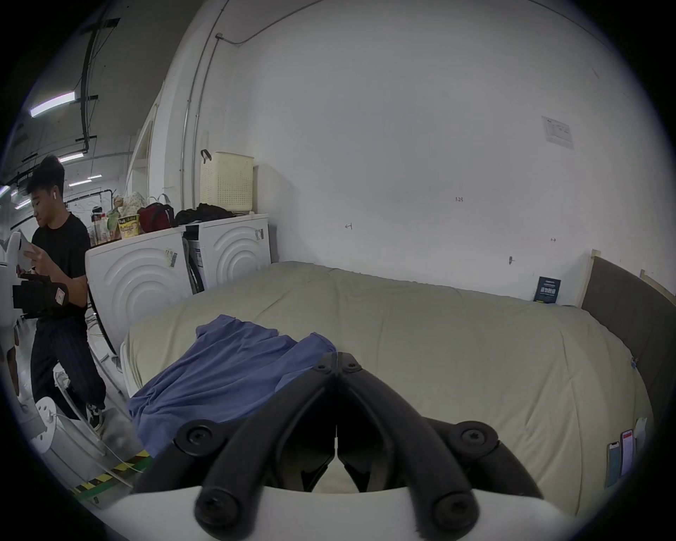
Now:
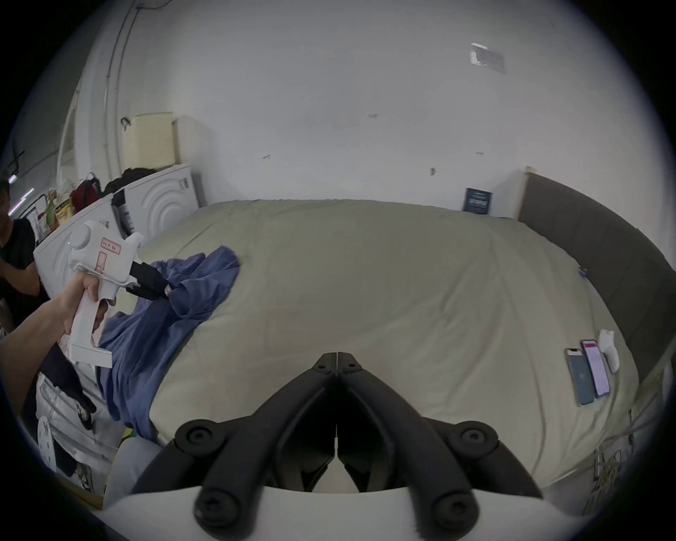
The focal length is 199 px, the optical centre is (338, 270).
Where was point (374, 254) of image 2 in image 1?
[468, 365]
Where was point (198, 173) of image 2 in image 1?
[274, 225]
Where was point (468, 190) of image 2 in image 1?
[540, 279]
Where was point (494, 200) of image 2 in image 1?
[562, 288]
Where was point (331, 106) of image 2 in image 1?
[418, 184]
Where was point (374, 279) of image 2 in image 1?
[471, 396]
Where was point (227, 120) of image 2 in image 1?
[310, 180]
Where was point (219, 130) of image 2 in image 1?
[301, 187]
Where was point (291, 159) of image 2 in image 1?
[373, 233]
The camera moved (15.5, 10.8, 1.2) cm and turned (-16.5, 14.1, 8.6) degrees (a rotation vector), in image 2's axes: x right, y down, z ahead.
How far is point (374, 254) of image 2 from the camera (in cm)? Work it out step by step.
Same point in image 1: (468, 365)
Lens distortion: too large to triangulate
Depth ≈ 53.0 cm
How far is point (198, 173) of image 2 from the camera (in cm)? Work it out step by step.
Same point in image 1: (274, 225)
Lens distortion: too large to triangulate
Depth ≈ 119.6 cm
